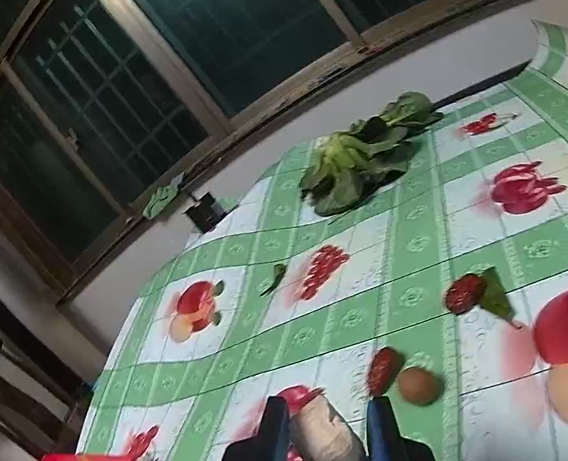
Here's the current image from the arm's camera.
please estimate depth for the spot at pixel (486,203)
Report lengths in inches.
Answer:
12.4 inches, roughly.
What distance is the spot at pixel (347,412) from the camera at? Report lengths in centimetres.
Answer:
Roughly 22.6 centimetres from the viewpoint.
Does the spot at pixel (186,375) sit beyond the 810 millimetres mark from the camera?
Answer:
no
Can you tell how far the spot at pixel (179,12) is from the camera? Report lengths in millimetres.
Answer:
That's 1439 millimetres.
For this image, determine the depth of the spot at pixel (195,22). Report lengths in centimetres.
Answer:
The depth is 145.5 centimetres.
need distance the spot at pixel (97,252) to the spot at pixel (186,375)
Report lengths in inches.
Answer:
Around 68.4 inches, point to point.
